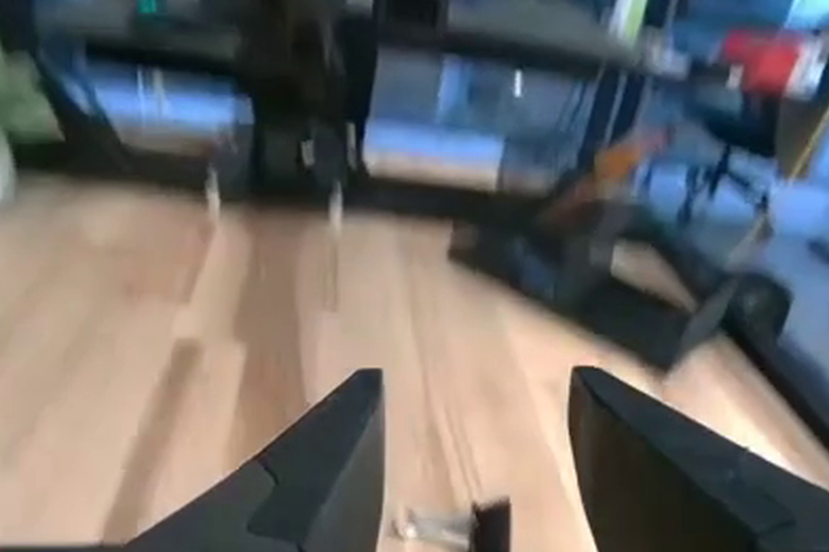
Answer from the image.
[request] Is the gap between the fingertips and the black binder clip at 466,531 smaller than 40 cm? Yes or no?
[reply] Yes
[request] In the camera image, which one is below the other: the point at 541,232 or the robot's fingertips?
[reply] The robot's fingertips
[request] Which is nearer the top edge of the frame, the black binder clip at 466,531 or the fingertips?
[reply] The fingertips
